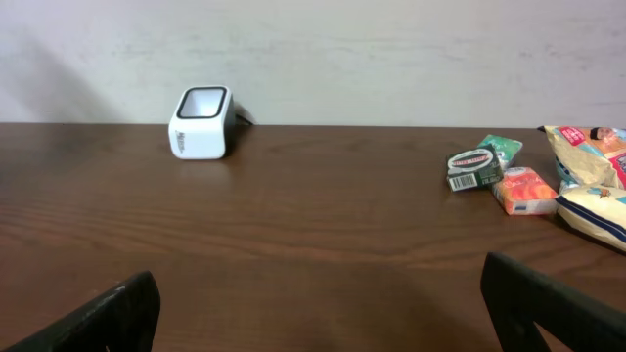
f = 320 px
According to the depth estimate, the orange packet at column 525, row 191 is 37 centimeters from the camera.
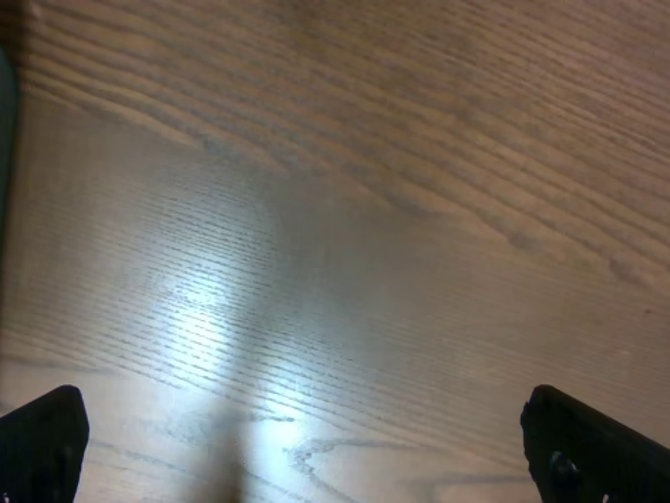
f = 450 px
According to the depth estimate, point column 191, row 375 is 34 centimeters from the camera.
